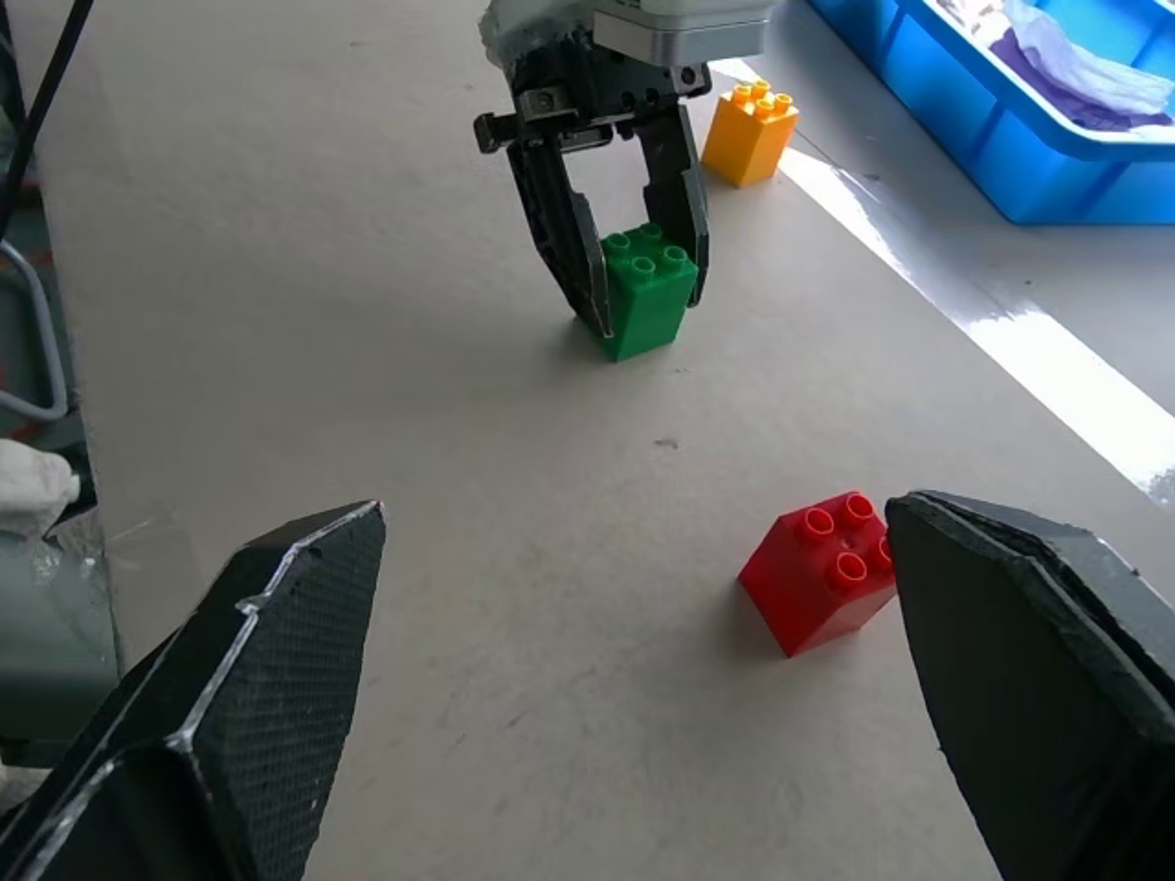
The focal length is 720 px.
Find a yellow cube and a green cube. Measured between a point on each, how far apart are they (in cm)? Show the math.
Yellow cube: at (757, 120), depth ~ 33.8 cm
Green cube: at (650, 270), depth ~ 25.4 cm
Difference in the image plane ~ 11.2 cm
Depth difference = 33.8 - 25.4 = 8.4 cm
Total distance = sqrt(difference in the image plane**2 + depth difference**2) = sqrt(11.2**2 + 8.4**2) = 14.0 cm
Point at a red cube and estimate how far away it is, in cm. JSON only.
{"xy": [817, 577], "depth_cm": 19.6}
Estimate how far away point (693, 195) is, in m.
0.262
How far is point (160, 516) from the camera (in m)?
0.213
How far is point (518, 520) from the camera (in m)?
0.229
